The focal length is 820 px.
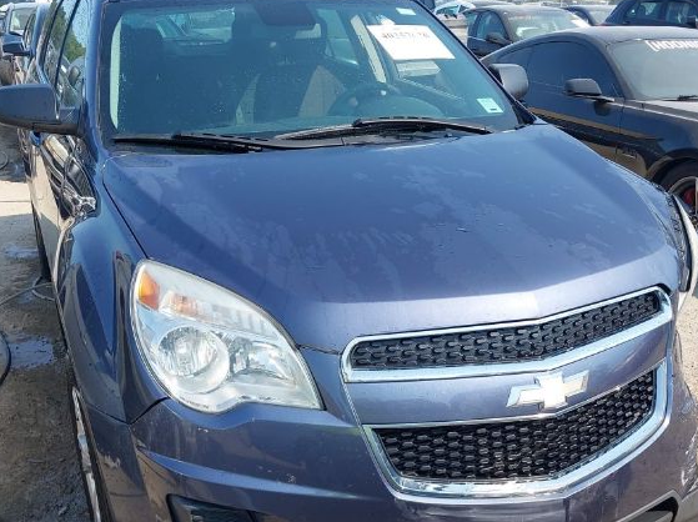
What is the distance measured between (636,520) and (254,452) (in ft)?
3.47

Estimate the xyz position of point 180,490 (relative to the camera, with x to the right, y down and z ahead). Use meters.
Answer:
(-0.40, 0.54, 1.93)

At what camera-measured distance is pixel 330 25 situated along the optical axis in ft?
11.5

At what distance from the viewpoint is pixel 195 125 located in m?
2.89

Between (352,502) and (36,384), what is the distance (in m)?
2.63

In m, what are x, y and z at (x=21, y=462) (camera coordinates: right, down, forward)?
(-1.32, 0.82, 3.34)

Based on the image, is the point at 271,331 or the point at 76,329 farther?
the point at 76,329

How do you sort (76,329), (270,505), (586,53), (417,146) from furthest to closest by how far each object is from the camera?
(586,53)
(417,146)
(76,329)
(270,505)

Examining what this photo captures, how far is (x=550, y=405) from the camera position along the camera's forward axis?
76.0 inches

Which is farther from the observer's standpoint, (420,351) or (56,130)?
(56,130)

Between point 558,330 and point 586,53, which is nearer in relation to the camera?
point 558,330

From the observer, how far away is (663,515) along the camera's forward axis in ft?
7.23

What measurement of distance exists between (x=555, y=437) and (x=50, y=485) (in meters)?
2.09

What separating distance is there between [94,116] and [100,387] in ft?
3.71

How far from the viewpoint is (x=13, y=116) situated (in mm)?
2999

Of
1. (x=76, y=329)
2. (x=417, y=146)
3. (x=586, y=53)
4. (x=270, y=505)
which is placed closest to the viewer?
(x=270, y=505)

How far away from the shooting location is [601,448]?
6.77ft

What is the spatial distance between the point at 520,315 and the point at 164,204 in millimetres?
1044

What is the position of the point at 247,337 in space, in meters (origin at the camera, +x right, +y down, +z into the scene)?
(-0.24, 0.18, 1.96)

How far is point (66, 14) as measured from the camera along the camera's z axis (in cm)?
412

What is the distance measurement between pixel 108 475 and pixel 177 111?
1.33 m

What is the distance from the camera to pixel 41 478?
127 inches

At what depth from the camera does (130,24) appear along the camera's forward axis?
10.5 feet
